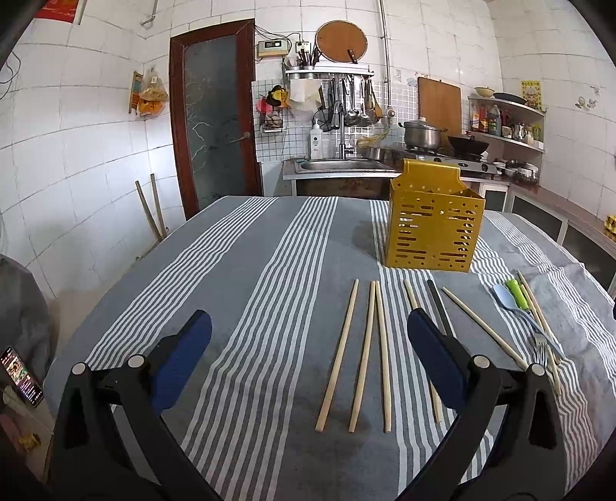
**Question:** Need the camera-distance difference: the spot at pixel <163, 97> minus the spot at pixel <405, 377>. Use mm. Digits only.
**Answer:** 1039

**Question:** I'm trying to tell which is farther from the camera, the spot at pixel <131, 167> or the spot at pixel <158, 265>.
**Answer:** spot at pixel <131, 167>

**Question:** How far away does the spot at pixel <296, 250> sit from the point where this was shot? Use mm. Digits only.
**Answer:** 420

**Question:** What distance separates the spot at pixel <296, 250> from the spot at pixel <131, 167>? Use mm. Digits only.
**Answer:** 1559

**Question:** How far away does the spot at pixel <489, 298> sit from the point where this was shot? Use mm. Digits only.
**Answer:** 272

**Question:** How far from the camera would you say the spot at pixel <163, 226> is? Use mm. Digits only.
**Answer:** 1670

**Question:** I'd like to know the distance between the spot at pixel <158, 265> and the spot at pixel <163, 97>. Use mm. Digits only.
**Answer:** 1601

